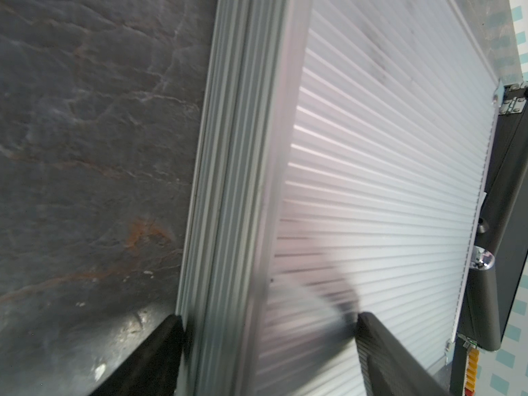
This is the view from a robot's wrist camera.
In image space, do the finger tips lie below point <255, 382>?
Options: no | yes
no

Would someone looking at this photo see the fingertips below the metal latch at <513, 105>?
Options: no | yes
yes

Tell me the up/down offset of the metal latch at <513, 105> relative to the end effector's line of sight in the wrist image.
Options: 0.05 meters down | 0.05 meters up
0.05 meters up

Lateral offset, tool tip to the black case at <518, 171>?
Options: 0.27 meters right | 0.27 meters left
0.27 meters right

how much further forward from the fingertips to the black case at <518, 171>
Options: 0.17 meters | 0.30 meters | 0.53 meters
0.17 meters

